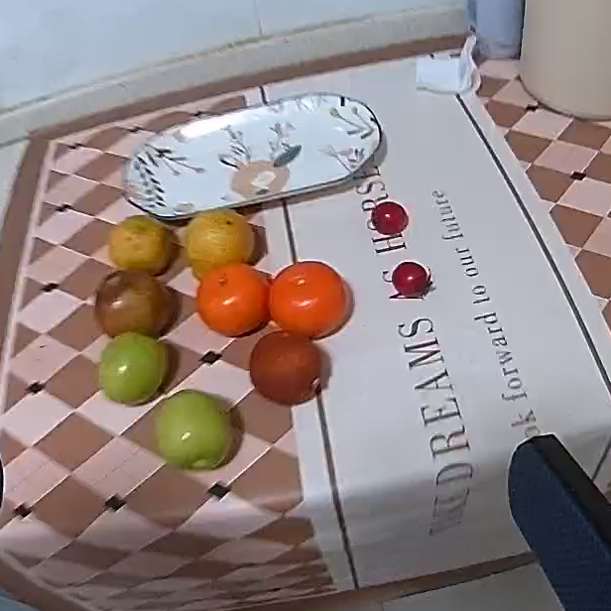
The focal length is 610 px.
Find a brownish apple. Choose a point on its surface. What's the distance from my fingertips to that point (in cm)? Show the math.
Where the fingertips would meet: pixel (258, 433), depth: about 12.9 cm
Brownish apple: pixel (137, 303), depth: about 50.7 cm
Ahead = object depth - fingertip depth = 50.7 - 12.9 = 37.8 cm
Right of the fingertips: about -9.9 cm
Down from the fingertips: about -0.5 cm
Straight-line distance = sqrt(ahead^2 + right^2 + down^2) = sqrt(37.8^2 + (-9.9)^2 + (-0.5)^2) = 39.1 cm
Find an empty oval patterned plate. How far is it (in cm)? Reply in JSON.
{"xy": [256, 169], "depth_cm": 64.9}
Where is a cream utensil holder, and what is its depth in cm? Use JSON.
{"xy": [591, 28], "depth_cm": 52.5}
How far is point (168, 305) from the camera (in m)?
0.533
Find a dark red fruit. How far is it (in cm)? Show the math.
Pixel: (286, 367)
Edge pixels: (249, 362), (322, 377)
Apparent span = sqrt((322 - 249)^2 + (377 - 362)^2) = 75 px
Real span: about 5.5 cm
Distance = focal length * real span / apparent span = 610 * 5.5 / 75 = 44.7 cm
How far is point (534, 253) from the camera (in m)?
0.509
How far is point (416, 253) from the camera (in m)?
0.539
